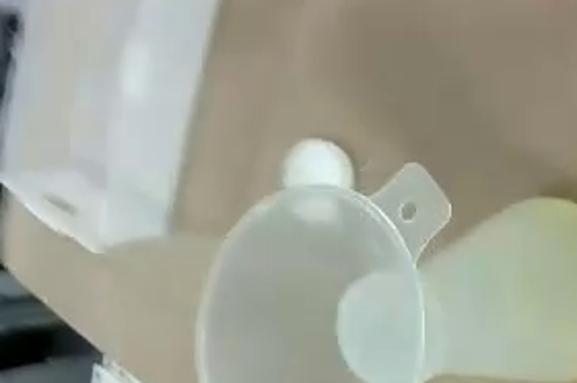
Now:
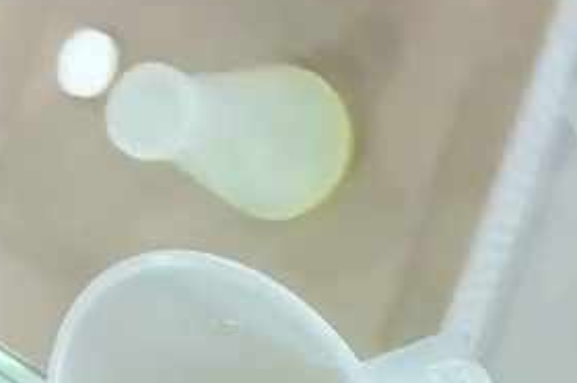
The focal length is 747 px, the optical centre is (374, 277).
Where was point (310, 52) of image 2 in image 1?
out of view
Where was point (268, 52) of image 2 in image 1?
[533, 175]
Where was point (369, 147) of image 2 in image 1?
out of view
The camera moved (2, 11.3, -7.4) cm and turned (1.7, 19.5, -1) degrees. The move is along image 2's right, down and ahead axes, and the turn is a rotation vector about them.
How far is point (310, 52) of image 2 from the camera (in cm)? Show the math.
In image 1: out of view, so can't triangulate
Depth ≈ 49.9 cm
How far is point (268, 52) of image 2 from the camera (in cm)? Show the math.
In image 1: (533, 175)
Lens distortion: too large to triangulate
Depth ≈ 50.9 cm
